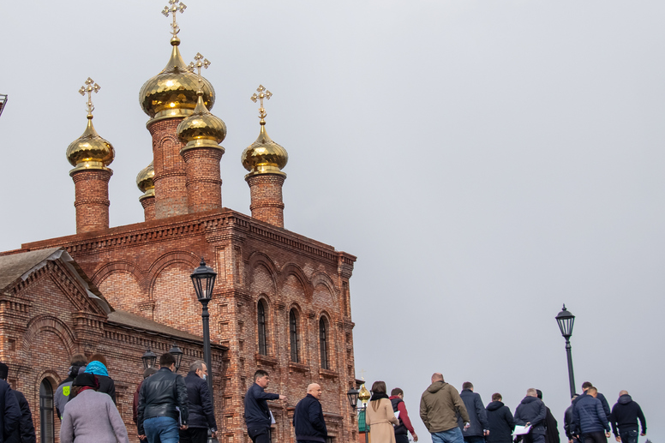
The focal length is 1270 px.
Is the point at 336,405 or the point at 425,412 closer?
the point at 425,412

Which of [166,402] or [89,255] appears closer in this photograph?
[166,402]

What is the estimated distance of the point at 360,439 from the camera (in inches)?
1383

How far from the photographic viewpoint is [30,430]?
1034cm

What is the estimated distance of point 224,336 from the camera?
97.6 ft

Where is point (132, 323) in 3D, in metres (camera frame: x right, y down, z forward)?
(-4.28, 2.18, 27.13)

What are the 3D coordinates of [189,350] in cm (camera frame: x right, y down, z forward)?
(-318, 289, 2835)

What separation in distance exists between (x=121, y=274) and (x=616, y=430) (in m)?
15.8

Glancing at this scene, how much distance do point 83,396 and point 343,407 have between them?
23765 millimetres

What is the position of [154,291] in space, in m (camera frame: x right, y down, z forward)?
(-4.29, 1.70, 30.57)

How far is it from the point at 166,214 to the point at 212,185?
1.90m

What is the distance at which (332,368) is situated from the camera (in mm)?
34400

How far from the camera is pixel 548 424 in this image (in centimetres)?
1781

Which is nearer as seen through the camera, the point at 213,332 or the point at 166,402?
the point at 166,402

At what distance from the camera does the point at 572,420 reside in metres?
18.0

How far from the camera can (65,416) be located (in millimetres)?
10575

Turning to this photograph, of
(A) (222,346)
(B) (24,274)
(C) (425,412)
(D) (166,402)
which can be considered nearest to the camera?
(D) (166,402)

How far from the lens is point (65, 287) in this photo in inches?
962

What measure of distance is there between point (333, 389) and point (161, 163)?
762 centimetres

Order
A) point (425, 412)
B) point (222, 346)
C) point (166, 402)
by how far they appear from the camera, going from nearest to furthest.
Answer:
point (166, 402)
point (425, 412)
point (222, 346)

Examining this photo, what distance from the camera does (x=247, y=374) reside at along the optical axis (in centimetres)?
2950

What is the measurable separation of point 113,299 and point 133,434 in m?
5.77

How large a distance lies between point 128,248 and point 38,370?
26.3ft
